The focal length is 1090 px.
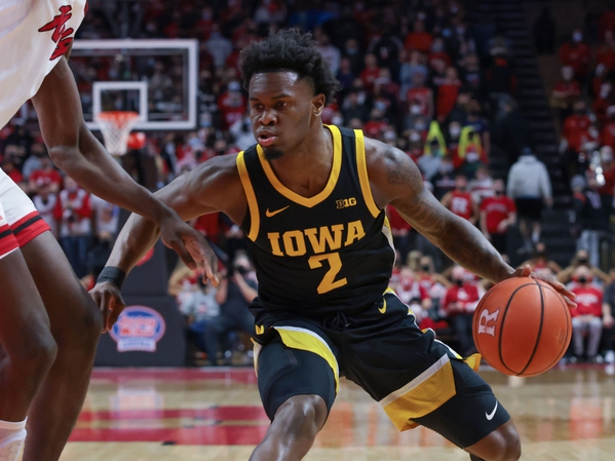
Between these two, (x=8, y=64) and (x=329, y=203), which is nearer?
(x=8, y=64)

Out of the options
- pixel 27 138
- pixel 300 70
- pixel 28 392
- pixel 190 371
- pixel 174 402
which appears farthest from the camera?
pixel 27 138

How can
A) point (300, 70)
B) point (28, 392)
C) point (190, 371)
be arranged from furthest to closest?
point (190, 371)
point (300, 70)
point (28, 392)

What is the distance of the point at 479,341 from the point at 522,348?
6.5 inches

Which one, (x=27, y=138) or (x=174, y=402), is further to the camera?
(x=27, y=138)

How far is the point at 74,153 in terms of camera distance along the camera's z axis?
12.3ft

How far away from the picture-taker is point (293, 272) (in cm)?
400

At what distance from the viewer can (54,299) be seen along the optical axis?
350 cm

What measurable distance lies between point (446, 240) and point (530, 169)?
12.6m

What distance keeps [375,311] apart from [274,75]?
3.09 feet

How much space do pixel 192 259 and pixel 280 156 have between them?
27.6 inches

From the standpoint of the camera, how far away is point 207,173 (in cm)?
398

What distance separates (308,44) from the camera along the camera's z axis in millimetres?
3929

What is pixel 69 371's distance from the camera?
140 inches

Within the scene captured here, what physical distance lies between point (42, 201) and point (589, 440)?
1011cm

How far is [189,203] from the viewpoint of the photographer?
3.98 meters

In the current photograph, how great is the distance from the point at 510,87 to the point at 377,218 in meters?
16.3

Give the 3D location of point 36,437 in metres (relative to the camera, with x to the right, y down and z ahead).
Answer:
(-0.91, 0.69, 3.62)

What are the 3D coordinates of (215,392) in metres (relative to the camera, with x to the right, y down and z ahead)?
(-0.90, 1.59, 10.64)

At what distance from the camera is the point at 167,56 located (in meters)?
13.6

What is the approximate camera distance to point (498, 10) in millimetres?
23193

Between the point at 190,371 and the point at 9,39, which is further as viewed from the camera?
the point at 190,371

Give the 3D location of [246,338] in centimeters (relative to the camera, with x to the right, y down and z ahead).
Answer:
(-76, 135, 1365)
